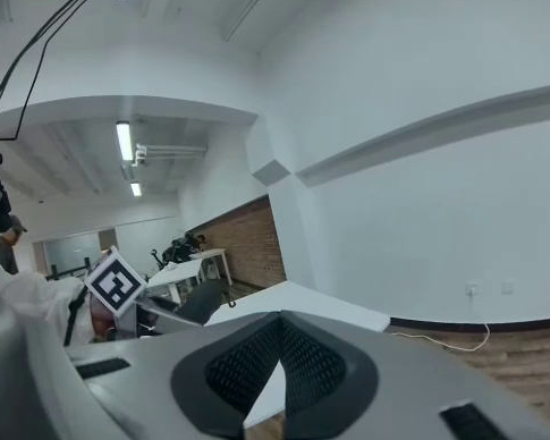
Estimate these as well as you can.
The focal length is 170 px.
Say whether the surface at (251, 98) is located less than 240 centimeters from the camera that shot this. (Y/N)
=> Y
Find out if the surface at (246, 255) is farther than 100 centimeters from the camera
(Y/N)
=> Y
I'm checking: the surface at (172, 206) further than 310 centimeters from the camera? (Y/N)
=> Y
